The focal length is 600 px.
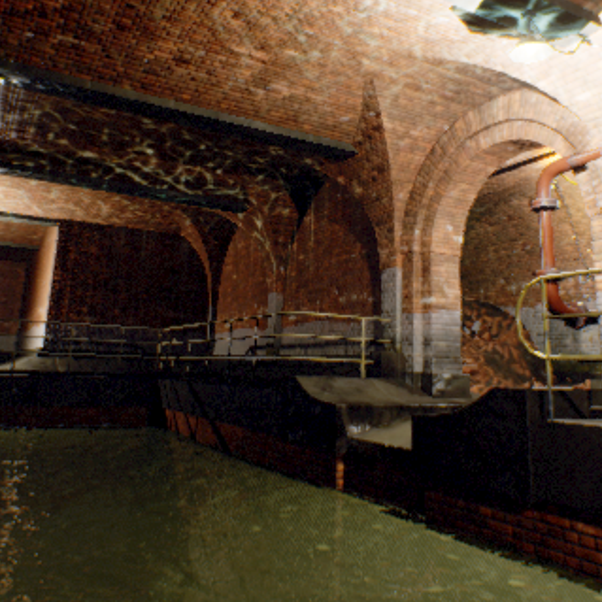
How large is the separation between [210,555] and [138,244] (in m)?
9.80

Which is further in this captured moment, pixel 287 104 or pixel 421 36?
pixel 287 104

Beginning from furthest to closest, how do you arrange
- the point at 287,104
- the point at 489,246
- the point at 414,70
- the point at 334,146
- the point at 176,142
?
the point at 489,246, the point at 176,142, the point at 334,146, the point at 287,104, the point at 414,70

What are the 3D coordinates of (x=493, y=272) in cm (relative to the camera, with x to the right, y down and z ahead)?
(511, -86, 1602)

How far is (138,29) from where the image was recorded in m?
7.67

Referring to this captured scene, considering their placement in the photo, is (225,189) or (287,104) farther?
(225,189)

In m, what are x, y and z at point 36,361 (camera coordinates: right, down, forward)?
(-7.18, 1.49, 16.87)

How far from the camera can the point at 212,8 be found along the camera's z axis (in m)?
7.22

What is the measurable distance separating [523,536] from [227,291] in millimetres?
14117

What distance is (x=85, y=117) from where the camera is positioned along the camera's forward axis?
10.9 meters

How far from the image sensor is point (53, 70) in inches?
330

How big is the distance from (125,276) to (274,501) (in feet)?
34.3

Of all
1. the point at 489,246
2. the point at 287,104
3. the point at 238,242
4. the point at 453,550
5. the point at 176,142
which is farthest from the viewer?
the point at 238,242

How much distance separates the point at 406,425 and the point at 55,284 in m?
12.5

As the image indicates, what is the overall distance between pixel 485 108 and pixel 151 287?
40.9ft

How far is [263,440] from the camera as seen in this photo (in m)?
10.8

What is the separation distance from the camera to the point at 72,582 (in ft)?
49.2

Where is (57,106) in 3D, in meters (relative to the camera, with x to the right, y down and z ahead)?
(-4.32, -3.50, 10.37)

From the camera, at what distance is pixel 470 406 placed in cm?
638

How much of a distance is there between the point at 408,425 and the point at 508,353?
20.6 ft

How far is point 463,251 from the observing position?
16647mm

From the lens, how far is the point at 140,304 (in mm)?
18725

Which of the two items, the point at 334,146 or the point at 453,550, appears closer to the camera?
the point at 453,550
